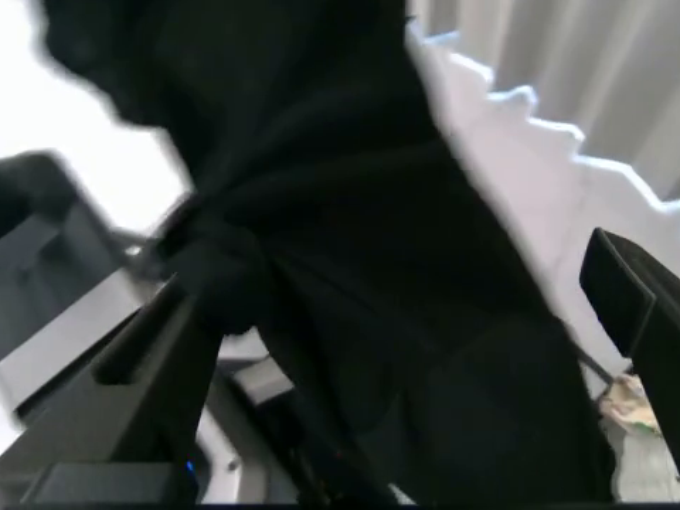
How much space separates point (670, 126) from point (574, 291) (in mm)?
445

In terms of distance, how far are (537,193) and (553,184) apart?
55mm

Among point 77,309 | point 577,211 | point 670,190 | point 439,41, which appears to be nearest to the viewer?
point 77,309

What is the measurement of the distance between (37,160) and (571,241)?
1196 mm

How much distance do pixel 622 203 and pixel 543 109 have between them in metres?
0.357

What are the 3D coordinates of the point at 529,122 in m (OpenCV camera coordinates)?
(0.599, -0.421, 1.399)

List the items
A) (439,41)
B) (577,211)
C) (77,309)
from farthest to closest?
1. (439,41)
2. (577,211)
3. (77,309)

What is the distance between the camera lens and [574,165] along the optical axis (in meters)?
1.303

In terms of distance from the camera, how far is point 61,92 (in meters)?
1.729

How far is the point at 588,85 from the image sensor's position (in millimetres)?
1091

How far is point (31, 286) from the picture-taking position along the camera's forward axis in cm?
46.2

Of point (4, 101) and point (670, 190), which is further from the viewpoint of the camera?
point (4, 101)

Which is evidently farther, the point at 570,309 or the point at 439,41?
the point at 439,41

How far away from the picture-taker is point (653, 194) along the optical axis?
3.520 feet

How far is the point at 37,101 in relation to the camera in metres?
1.720

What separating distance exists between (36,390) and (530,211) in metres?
1.210

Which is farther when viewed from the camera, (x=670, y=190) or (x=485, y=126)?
(x=485, y=126)

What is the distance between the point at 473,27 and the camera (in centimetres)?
133.4

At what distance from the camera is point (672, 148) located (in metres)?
0.932

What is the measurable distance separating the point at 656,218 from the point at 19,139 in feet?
6.613

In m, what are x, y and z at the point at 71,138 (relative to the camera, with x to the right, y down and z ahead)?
(-0.899, -0.394, 1.602)

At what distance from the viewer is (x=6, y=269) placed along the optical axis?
0.472 m

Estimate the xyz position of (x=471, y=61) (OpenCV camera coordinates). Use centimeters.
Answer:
(42.5, -62.9, 144.7)
